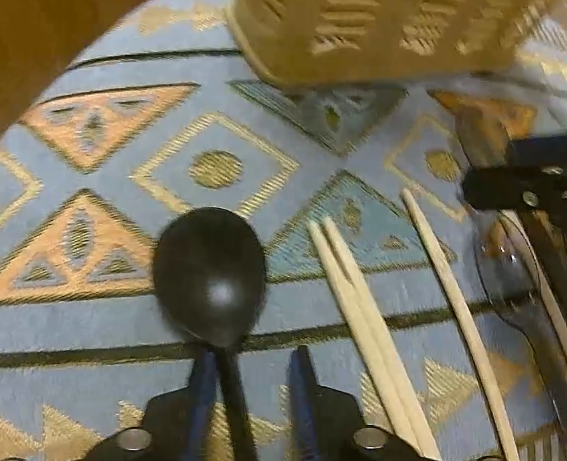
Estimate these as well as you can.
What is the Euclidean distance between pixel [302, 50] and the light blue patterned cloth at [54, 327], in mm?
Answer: 143 millimeters
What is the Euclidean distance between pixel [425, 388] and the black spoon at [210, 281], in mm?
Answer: 86 millimeters
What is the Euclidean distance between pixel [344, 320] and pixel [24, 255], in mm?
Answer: 117 millimeters
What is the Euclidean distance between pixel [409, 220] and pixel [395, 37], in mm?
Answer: 83 millimeters
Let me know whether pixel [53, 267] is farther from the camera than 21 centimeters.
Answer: no
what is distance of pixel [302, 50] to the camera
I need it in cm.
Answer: 16.0 centimeters
